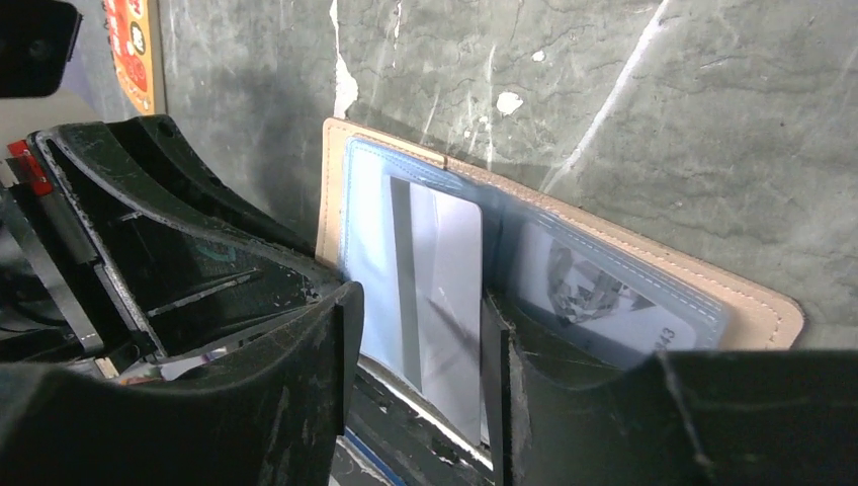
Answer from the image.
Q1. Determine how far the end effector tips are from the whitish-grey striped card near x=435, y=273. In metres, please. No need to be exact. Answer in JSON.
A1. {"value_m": 0.01}

